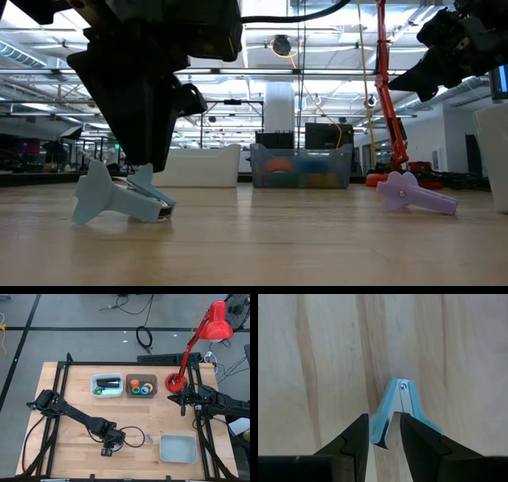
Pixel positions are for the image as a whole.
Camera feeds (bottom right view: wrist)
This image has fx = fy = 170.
Which one is closer up, the light blue stapler remover near (401, 400) or point (465, 312)?
light blue stapler remover near (401, 400)
depth of point (360, 323)
Report lengths in centimetres.
12.8
Compute the depth difference, point (499, 371) minus point (460, 447). Report lengths in centimetres.
9.6
Estimate, in the real 3D scene, the distance from the light blue stapler remover near (401, 400) to point (447, 431). Report lengths in centimetres.
6.0
How far off is point (499, 371) from point (460, 447)? Report lengths in centimetres.
12.8
Let me know the depth of point (447, 431). Report lengths in centimetres.
15.5
